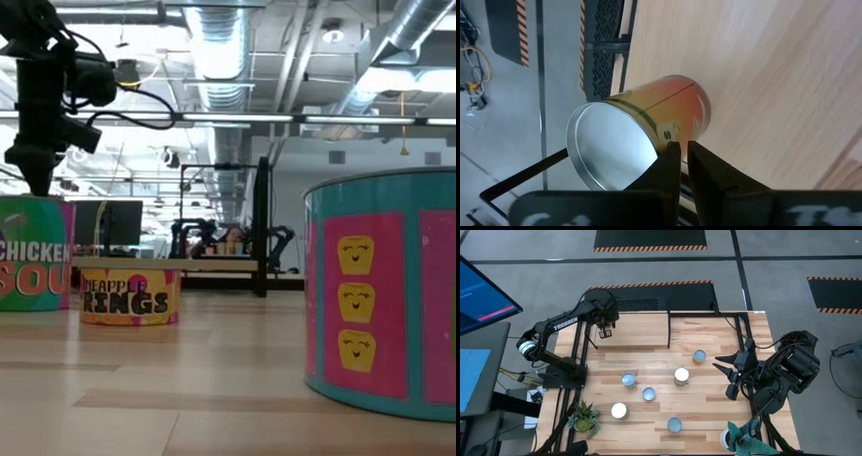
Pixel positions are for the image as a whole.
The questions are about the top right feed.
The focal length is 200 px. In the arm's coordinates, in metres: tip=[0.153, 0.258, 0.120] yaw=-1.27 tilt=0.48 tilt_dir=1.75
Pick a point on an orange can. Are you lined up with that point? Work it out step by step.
Orange can: at (649, 134)
Going straight down, the gripper lands at: (719, 111)
Error right in the picture ≈ -0.013 m
Error up in the picture ≈ 0.011 m (as if seen from straight overhead; perspective puts the point's pixel below the landing spot)
Picture right, in the arm's axes = (cos(yaw), sin(yaw)) = (cos(-1.27), sin(-1.27)) = (0.296, -0.955)
Picture up, in the arm's axes = (-sin(yaw), cos(yaw)) = (0.955, 0.296)
Move = error right * picture right + error up * picture up = -0.013 * (0.296, -0.955) + 0.011 * (0.955, 0.296) = (0.007, 0.016) m
Target = tip + move = (0.153, 0.258) + (0.007, 0.016) = (0.160, 0.274) m
Length of the move = sqrt(0.007^2 + 0.016^2) = 0.017 m
Lined up (within 0.02 m)? 0.017 < 0.02, so yes
